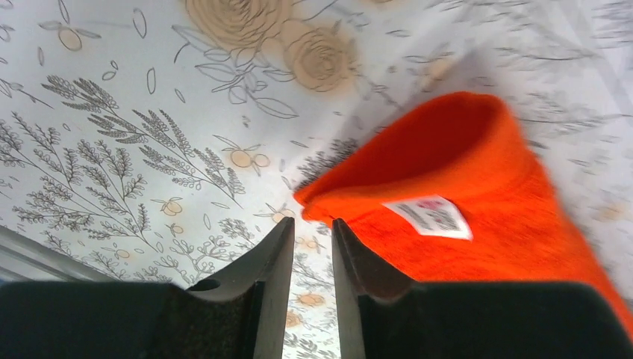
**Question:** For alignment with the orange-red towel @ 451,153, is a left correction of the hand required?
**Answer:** No

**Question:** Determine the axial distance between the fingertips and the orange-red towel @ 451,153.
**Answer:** 0.024m

